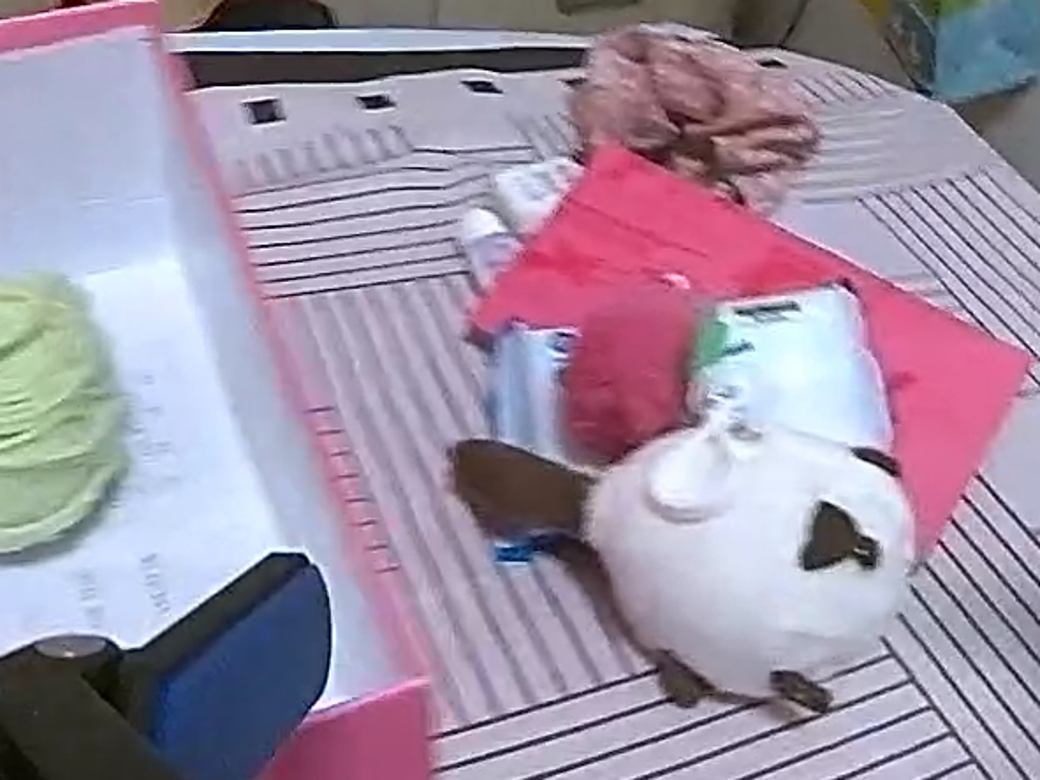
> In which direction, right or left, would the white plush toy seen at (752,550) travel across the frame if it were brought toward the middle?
left
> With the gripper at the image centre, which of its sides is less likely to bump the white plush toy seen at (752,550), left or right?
left
